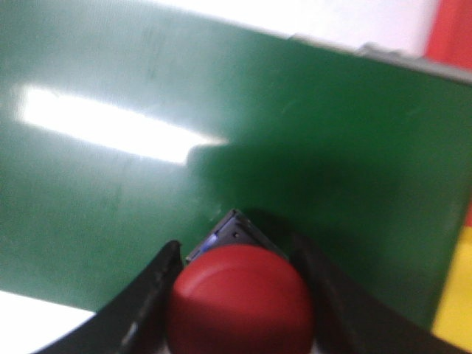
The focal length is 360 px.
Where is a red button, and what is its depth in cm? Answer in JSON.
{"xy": [241, 302], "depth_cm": 8.4}
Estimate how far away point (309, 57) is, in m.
0.173
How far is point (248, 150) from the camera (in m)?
0.175
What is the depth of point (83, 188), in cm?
17.5
